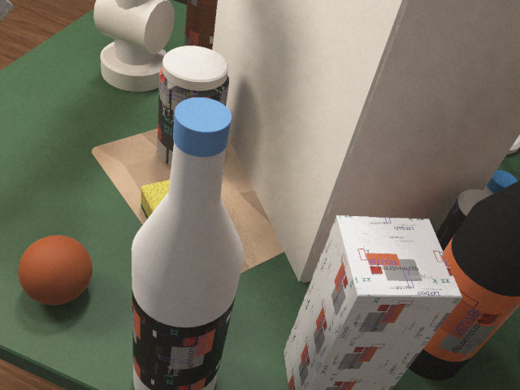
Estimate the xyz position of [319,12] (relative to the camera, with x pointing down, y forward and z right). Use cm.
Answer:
(-16.0, 46.0, 5.2)

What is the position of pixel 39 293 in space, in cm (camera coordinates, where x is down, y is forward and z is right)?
(9.0, 47.9, -20.1)

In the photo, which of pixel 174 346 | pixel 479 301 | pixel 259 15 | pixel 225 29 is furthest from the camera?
pixel 225 29

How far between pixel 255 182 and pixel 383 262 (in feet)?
1.08

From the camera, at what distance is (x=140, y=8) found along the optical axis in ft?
2.31

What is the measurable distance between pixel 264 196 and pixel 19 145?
1.038 ft

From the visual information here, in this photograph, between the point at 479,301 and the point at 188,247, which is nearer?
the point at 188,247

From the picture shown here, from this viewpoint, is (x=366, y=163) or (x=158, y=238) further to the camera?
(x=366, y=163)

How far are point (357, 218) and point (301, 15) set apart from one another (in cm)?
21.7

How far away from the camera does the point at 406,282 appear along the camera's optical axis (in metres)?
0.35

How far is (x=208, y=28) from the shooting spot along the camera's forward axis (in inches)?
30.21

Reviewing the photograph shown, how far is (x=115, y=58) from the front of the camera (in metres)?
0.77

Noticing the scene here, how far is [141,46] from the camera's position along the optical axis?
0.73m

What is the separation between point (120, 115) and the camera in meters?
0.74

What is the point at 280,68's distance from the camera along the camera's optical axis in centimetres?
55.0

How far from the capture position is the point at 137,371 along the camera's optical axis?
17.09 inches

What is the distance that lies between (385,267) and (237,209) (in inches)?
12.46
